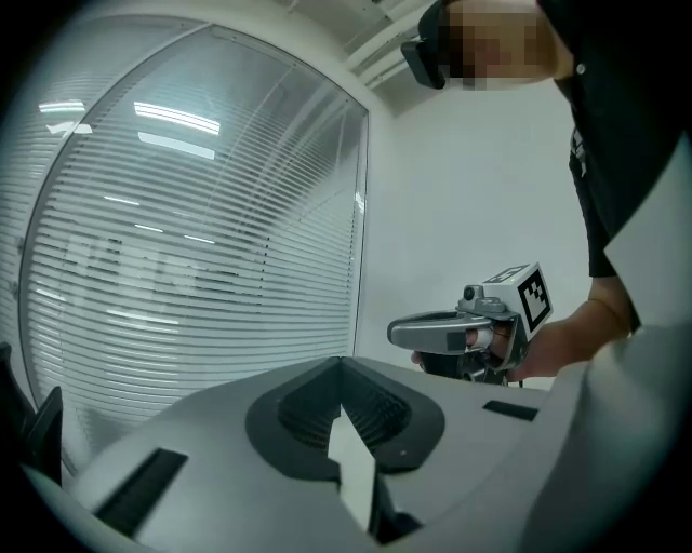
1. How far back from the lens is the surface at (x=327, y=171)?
0.611 m.
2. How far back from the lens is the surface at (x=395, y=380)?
0.068 m.
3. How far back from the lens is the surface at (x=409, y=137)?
0.740 m.
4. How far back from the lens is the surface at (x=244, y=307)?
0.397 m.
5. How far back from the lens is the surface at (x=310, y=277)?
0.554 m.
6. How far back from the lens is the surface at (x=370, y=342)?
0.627 m.
